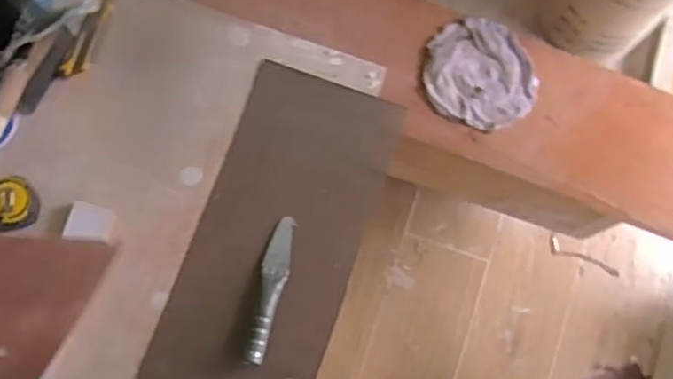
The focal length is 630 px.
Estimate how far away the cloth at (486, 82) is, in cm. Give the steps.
Opposite edges: (420, 81), (538, 81)
Actual span across the view ≈ 19.7 cm
Apparent span = 538 - 420 = 118 px
Depth = focal length × actual span / apparent span = 630 × 19.7 / 118 = 105.2 cm
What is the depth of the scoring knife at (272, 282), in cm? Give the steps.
Opposite edges: (284, 216), (255, 366)
Actual span across the view ≈ 20.3 cm
Apparent span = √((284 - 255)² + (366 - 216)²) = 153 px
Depth = focal length × actual span / apparent span = 630 × 20.3 / 153 = 83.6 cm
